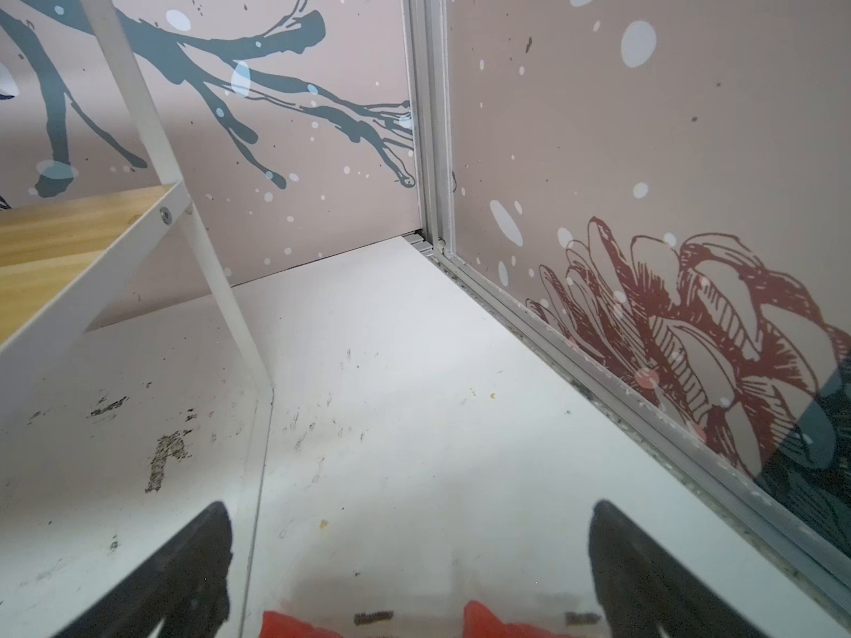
Tell me the distance from the camera to the red-ended packet @ (478, 612). Report lengths in centimetres. Tell me briefly. Answer: 14.4 centimetres or so.
To have my jaws aim straight at the red-ended packet @ (478, 612), which way in my camera view: up or down? Answer in a sentence. Answer: Go down to aim at the red-ended packet @ (478, 612).
What's the sideways correction so the jaws line up with the red-ended packet @ (478, 612) (centimetres)? Tell me briefly. Answer: Best guess: 2.8 centimetres right.
